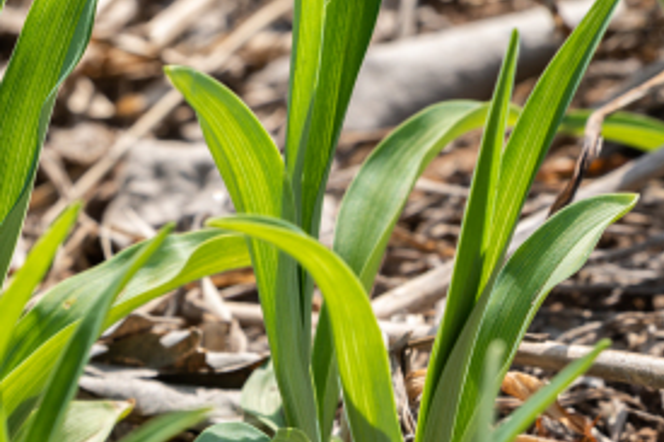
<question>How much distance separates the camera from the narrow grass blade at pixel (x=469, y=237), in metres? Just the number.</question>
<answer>0.550</answer>
